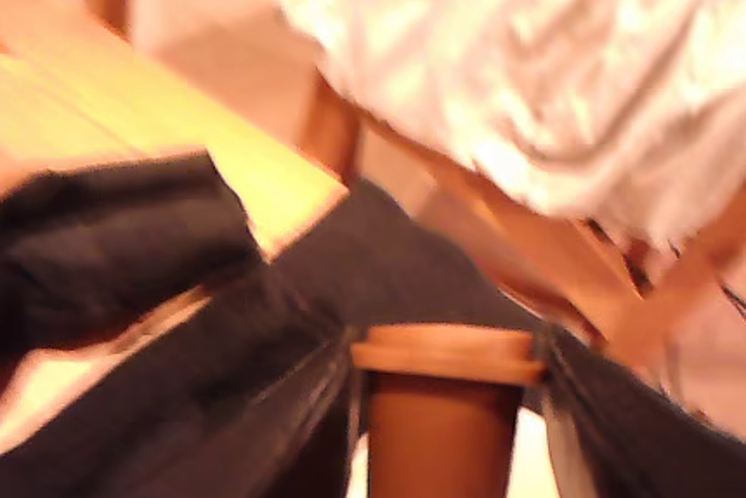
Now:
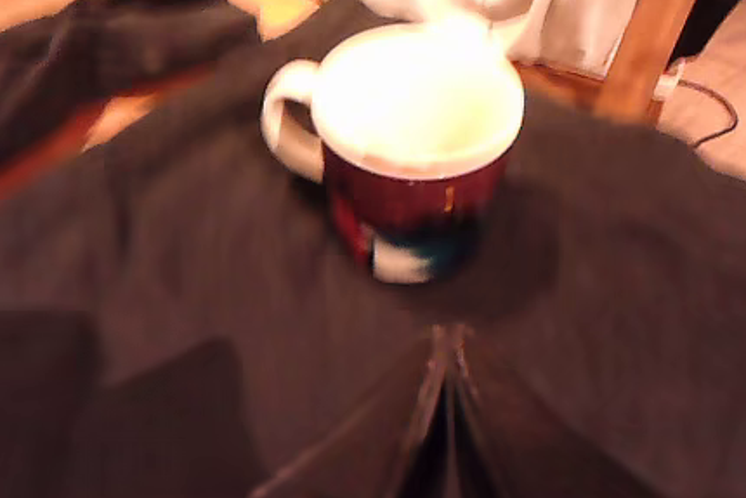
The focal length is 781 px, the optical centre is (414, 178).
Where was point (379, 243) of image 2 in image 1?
out of view
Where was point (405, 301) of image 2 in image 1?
out of view
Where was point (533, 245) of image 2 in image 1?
out of view
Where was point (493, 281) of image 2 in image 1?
out of view
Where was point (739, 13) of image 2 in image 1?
out of view
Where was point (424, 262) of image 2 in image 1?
out of view
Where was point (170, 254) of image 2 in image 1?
out of view
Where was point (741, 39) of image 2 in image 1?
out of view
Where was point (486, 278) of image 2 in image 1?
out of view
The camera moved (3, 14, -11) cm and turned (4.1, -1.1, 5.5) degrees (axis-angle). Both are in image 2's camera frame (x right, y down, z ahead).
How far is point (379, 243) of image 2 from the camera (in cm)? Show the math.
In image 1: out of view, so can't triangulate
Depth ≈ 32.0 cm
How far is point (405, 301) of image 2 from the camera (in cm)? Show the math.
In image 1: out of view, so can't triangulate
Depth ≈ 32.8 cm
